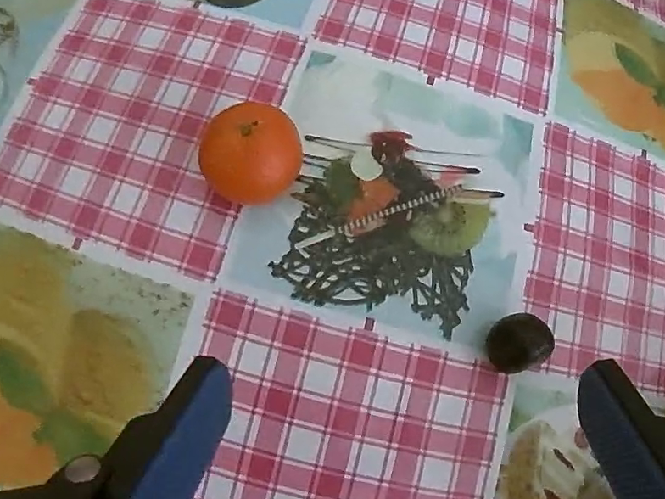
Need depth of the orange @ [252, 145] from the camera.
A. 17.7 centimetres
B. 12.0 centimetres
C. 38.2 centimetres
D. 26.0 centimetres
A.

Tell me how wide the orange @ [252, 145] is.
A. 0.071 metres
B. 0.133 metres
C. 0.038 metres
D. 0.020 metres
C.

